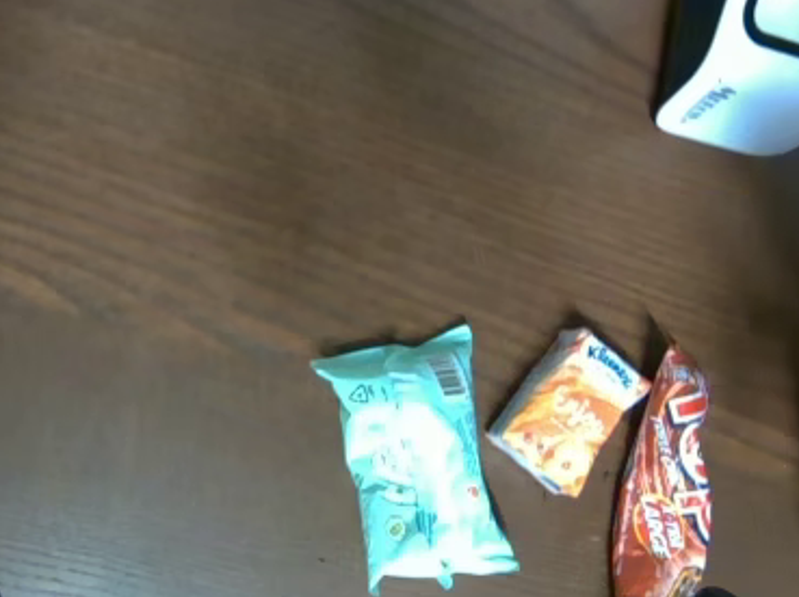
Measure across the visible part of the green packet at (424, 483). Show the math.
Physical size ~ 12.4 cm
Opposite edges: (391, 346), (449, 586)
Size in pixels = sqrt((449 - 391)**2 + (586 - 346)**2) = 247 px
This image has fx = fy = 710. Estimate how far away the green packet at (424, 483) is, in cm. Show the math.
Distance = focal length * physical size / size in pixels = 710 * 12.4 / 247 = 35.6 cm
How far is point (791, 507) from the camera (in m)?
0.408
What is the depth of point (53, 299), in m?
0.343
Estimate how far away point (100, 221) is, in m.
0.349
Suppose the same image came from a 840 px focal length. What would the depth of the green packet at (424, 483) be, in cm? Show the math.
Distance = focal length * physical size / size in pixels = 840 * 12.4 / 247 = 42.2 cm
